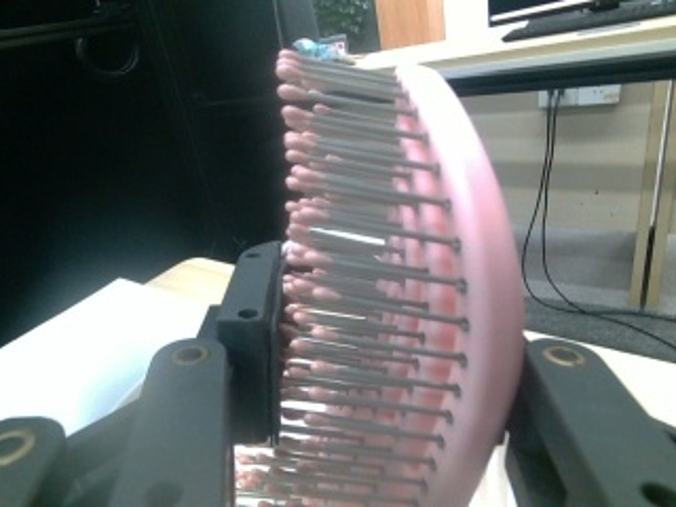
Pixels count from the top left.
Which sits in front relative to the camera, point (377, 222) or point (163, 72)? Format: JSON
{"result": "point (377, 222)"}
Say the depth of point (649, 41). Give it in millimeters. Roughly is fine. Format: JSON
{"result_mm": 978}
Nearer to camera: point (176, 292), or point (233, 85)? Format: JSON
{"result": "point (176, 292)"}
